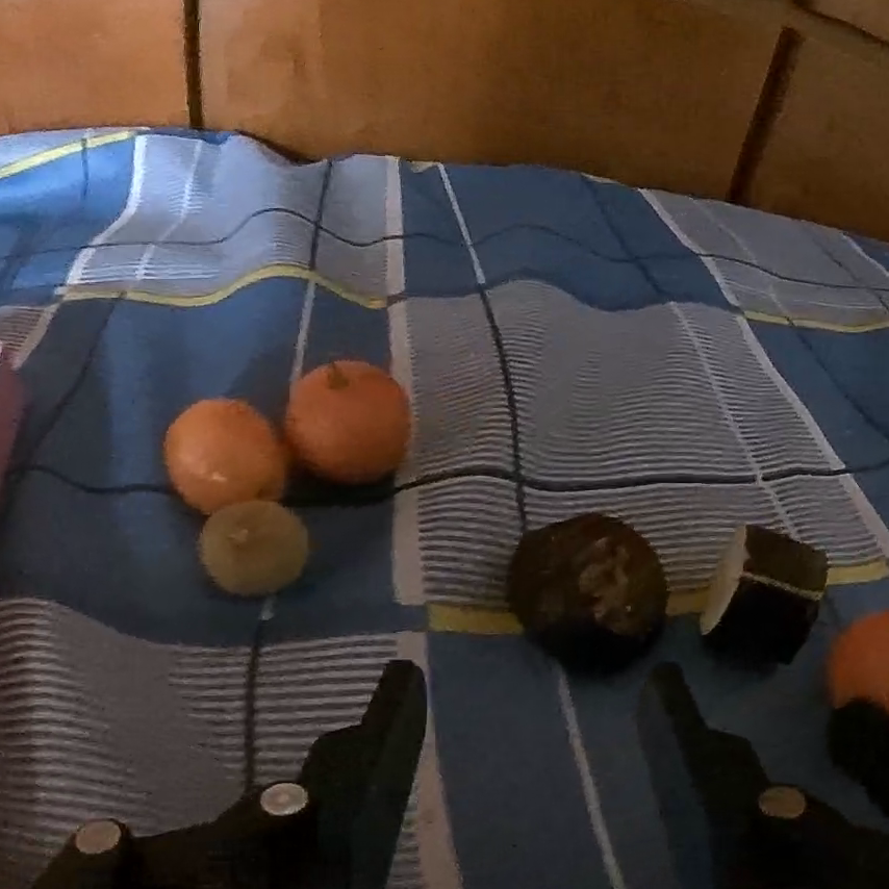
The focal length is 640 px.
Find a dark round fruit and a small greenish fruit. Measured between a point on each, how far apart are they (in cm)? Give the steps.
Dark round fruit: pixel (588, 591), depth ≈ 15.8 cm
Small greenish fruit: pixel (252, 550), depth ≈ 15.2 cm
Gap in the image plane ≈ 8.6 cm
Depth gap = 15.8 − 15.2 = 0.6 cm
Distance = √(gap in the image plane² + depth gap²) = √(8.6² + 0.6²) = 8.6 cm
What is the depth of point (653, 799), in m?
0.144
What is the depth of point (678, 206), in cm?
37.6
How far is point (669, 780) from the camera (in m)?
0.091
